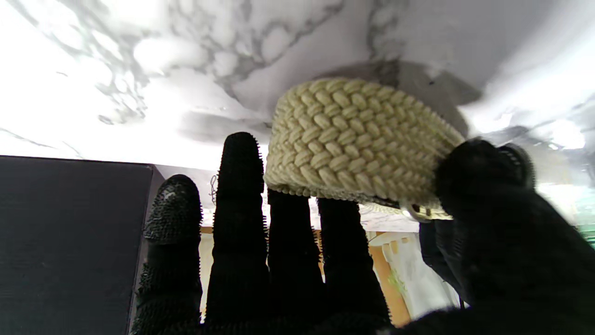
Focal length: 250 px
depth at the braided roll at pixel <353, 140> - 0.068 m
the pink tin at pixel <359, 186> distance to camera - can't see any pink tin
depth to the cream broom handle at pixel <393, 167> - not in this picture
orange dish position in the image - no orange dish visible
